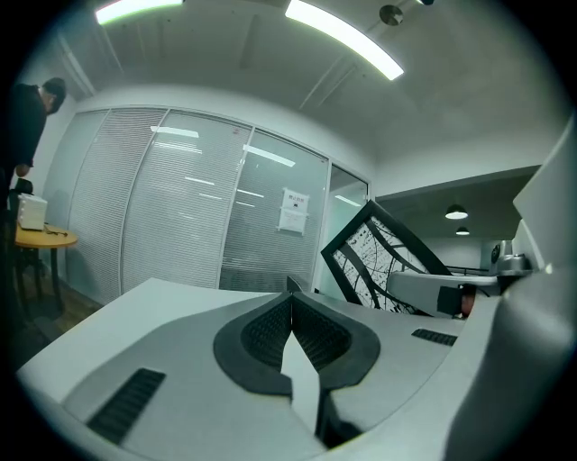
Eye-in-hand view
Which one is less deep in the scene, pixel (x=221, y=227) or pixel (x=264, y=122)?
A. pixel (x=264, y=122) B. pixel (x=221, y=227)
B.
Which one is less deep in the scene, pixel (x=371, y=205) or pixel (x=210, y=126)?
A. pixel (x=371, y=205) B. pixel (x=210, y=126)
A.
Which one is less deep in the scene, pixel (x=291, y=165) or pixel (x=340, y=119)?
A. pixel (x=340, y=119) B. pixel (x=291, y=165)
B.
What depth does the camera see pixel (x=389, y=121) at?
A. 3.4 feet B. 6.7 feet
B.
